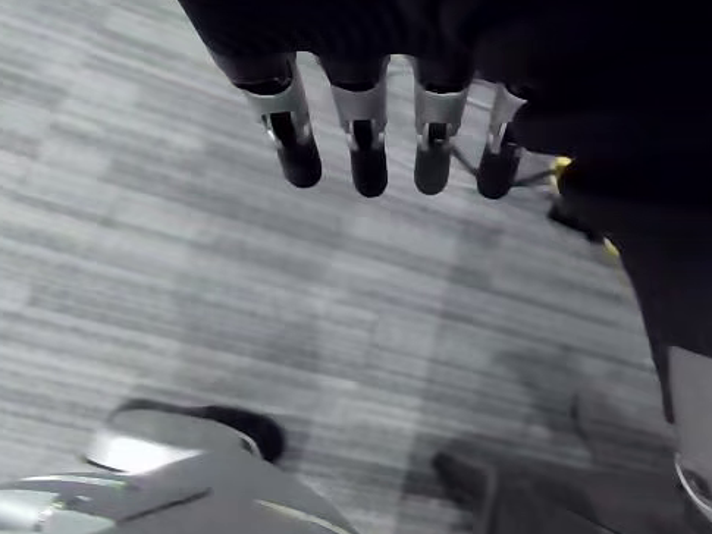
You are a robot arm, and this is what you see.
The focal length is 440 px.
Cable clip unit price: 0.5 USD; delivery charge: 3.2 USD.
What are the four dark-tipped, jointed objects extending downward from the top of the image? They are the fingers of a robotic hand.
Can you tell how far pixel column 46, row 56 is from the camera? Reply in plain English. 0.638 m.
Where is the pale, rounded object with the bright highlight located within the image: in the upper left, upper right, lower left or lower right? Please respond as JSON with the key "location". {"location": "lower left"}
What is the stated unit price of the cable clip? 0.5 USD
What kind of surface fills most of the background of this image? A grey, streaked floor
